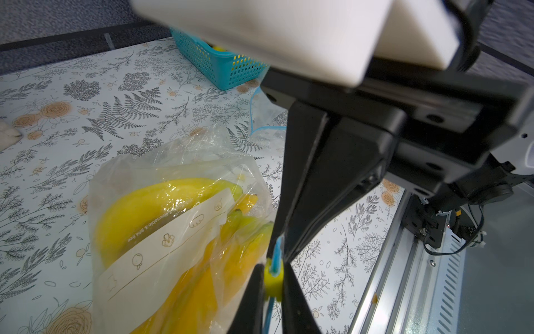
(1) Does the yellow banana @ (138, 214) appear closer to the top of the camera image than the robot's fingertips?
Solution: Yes
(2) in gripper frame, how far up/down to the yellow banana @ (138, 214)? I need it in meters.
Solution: Down by 0.035 meters
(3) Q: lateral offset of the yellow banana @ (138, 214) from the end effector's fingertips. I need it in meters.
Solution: Left by 0.129 meters
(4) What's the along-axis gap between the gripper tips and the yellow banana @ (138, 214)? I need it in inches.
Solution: Roughly 3.2 inches
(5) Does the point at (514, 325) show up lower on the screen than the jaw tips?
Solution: Yes
